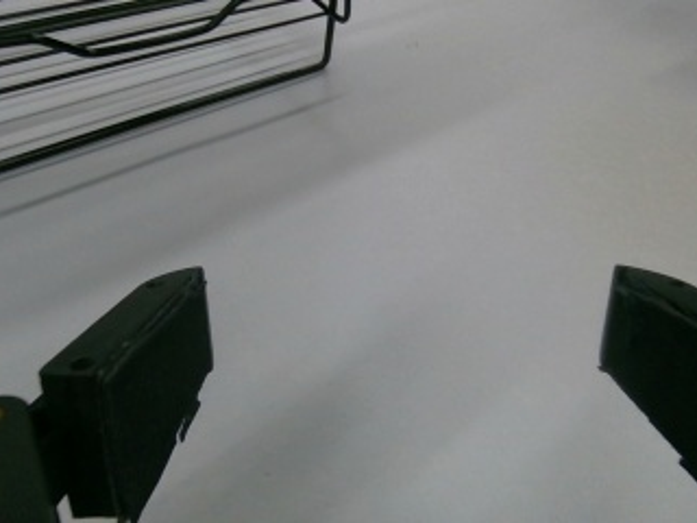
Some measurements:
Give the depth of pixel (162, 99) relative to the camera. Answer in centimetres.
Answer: around 23.3 centimetres
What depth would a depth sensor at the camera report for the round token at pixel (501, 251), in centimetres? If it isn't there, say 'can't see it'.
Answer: can't see it
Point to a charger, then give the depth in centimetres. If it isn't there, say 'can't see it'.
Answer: can't see it
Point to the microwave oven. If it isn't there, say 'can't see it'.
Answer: can't see it
